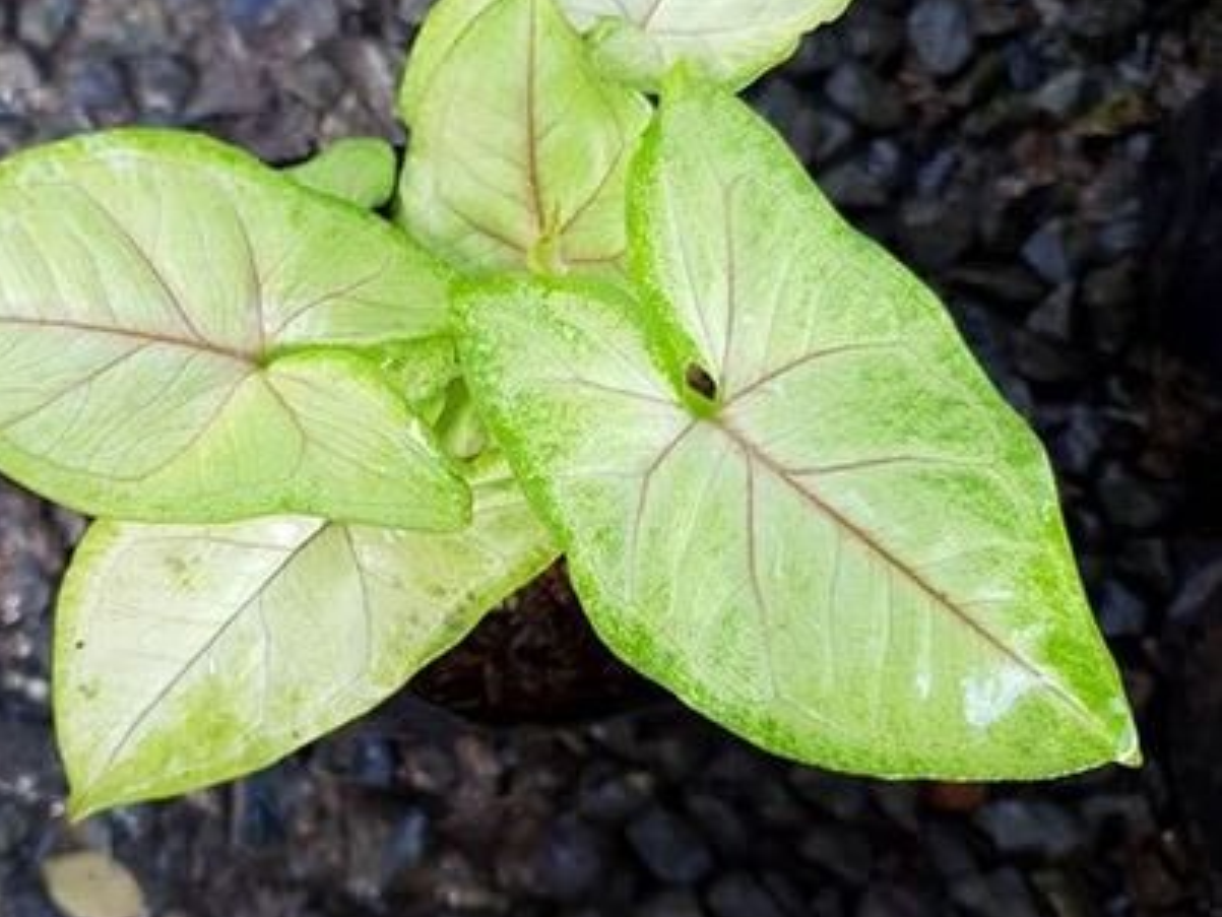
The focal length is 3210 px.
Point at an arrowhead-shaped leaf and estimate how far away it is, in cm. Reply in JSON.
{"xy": [796, 479], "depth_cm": 40.5}
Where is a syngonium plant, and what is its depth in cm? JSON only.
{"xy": [519, 367], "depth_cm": 41.1}
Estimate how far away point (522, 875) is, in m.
0.554
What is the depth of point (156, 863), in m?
0.552
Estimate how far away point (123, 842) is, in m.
0.554
